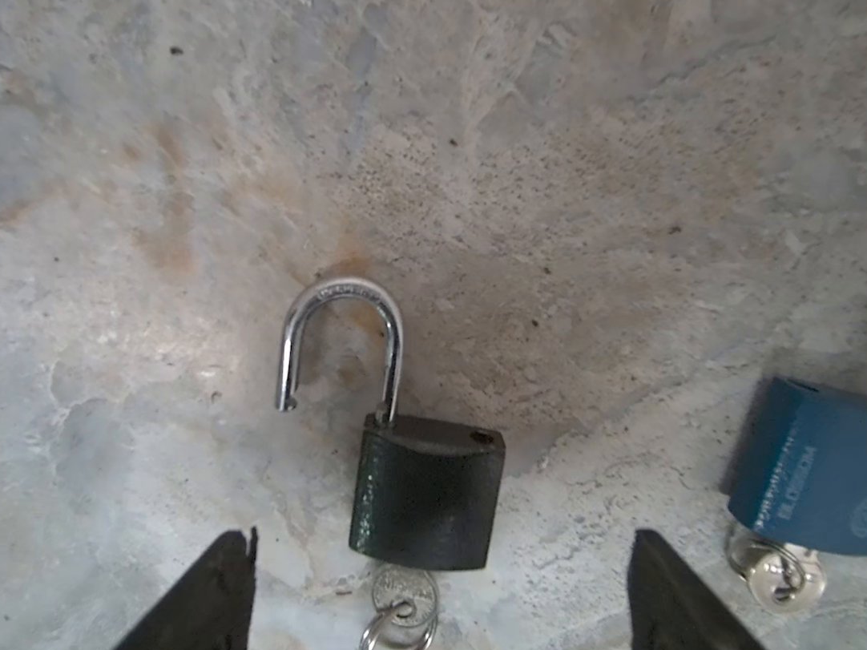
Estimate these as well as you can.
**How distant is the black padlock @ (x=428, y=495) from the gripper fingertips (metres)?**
Roughly 0.022 m

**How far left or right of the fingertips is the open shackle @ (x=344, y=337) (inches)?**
0.7 in to the left

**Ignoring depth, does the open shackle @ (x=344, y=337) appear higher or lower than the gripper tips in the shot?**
Higher

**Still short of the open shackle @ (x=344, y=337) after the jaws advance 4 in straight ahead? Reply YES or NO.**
NO

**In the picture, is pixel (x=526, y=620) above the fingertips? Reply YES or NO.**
NO

